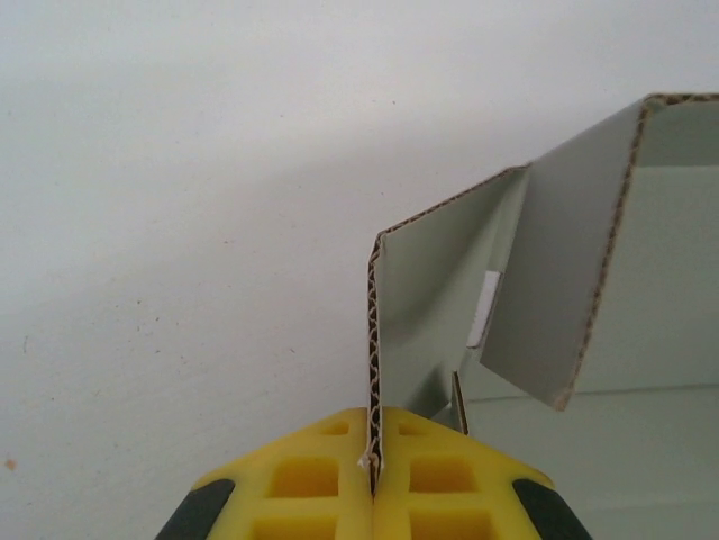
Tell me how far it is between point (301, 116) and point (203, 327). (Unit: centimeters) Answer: 11.4 cm.
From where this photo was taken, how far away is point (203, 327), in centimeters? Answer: 16.0 cm.
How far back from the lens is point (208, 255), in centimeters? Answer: 17.2 cm.
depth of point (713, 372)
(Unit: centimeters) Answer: 18.1 cm.
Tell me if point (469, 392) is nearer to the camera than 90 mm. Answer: No.
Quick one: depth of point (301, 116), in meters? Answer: 0.215 m.
